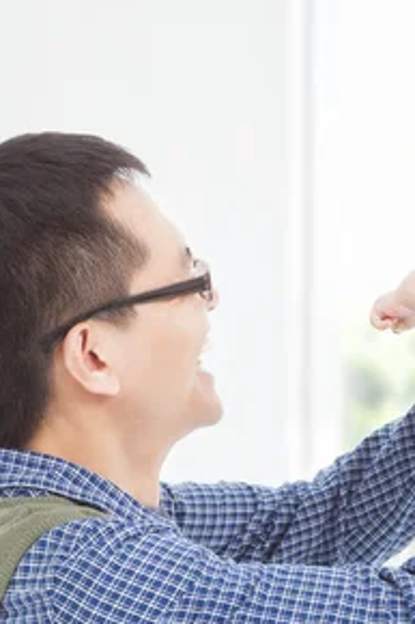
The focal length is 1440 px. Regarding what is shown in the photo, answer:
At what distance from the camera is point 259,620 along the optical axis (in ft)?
3.81

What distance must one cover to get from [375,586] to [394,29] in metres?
1.58

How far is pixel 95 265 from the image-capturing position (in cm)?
132

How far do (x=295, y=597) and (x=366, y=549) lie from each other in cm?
40

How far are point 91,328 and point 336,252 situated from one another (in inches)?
50.8

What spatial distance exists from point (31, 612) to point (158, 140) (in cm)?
131

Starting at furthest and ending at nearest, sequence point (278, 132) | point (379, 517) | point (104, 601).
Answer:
point (278, 132) → point (379, 517) → point (104, 601)

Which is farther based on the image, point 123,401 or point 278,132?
point 278,132

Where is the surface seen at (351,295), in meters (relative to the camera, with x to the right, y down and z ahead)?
(0.26, -0.03, 2.56)

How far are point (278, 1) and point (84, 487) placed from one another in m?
1.29

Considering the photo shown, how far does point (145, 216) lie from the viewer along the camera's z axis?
1.35 meters

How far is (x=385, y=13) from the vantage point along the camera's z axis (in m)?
2.56

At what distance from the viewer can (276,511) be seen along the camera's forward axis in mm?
1599

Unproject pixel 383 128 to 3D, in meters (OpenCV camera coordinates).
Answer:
(0.31, -0.33, 2.56)

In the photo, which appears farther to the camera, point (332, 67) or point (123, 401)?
point (332, 67)

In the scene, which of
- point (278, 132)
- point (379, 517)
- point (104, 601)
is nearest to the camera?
point (104, 601)

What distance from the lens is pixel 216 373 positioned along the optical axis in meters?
2.38

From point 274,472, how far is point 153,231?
1.09 m

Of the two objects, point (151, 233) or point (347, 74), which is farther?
point (347, 74)

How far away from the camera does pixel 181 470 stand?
238 cm

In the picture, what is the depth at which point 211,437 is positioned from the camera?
93.5 inches

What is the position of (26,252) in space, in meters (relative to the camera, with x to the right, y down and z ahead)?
(-0.16, -0.05, 1.30)

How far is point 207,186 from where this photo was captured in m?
2.38
